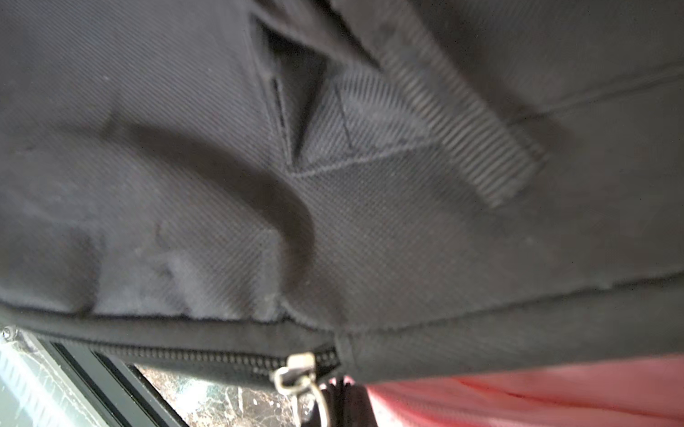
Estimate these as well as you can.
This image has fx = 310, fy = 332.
foreground pick, the spot at (59, 381) vs the spot at (126, 76): the spot at (126, 76)
estimated depth of the spot at (60, 241): 94 mm
additional distance the spot at (42, 391) beyond the spot at (370, 139): 208 mm
